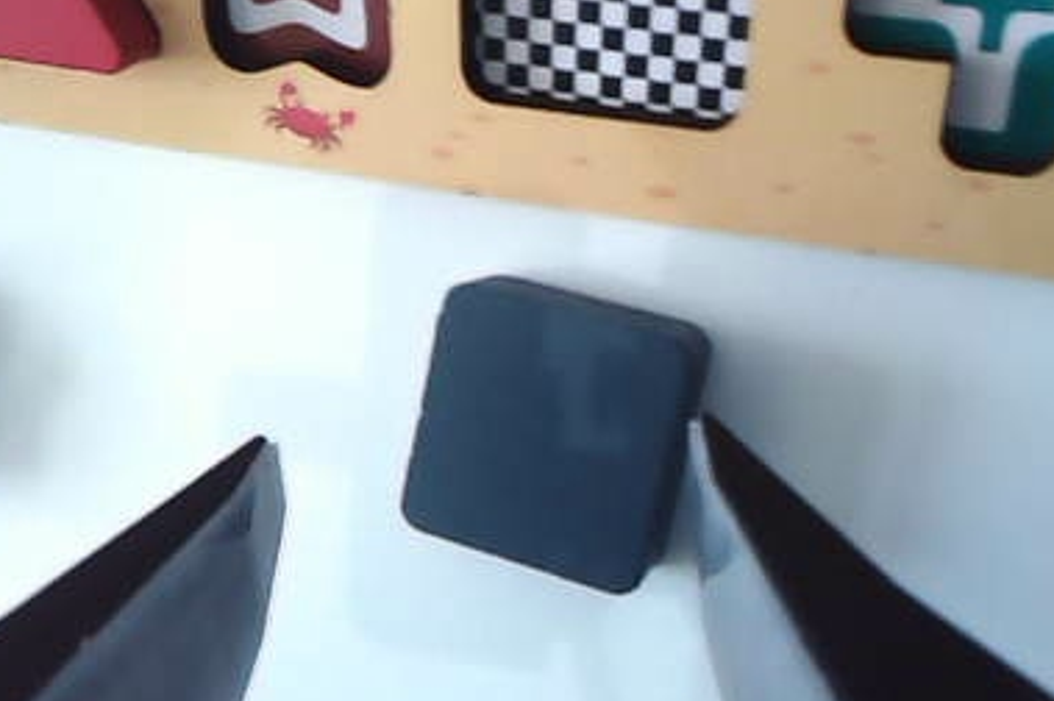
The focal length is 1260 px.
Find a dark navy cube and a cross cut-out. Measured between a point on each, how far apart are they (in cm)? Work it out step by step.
Dark navy cube: pixel (563, 396), depth ~ 14.7 cm
Cross cut-out: pixel (1027, 6), depth ~ 12.8 cm
Offset in the image plane ~ 6.3 cm
Depth offset = 14.7 - 12.8 = 1.9 cm
Distance = sqrt(offset in the image plane**2 + depth offset**2) = sqrt(6.3**2 + 1.9**2) = 6.6 cm
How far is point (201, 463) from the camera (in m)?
0.180
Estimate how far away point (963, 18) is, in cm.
13.1
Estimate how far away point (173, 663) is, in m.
0.090
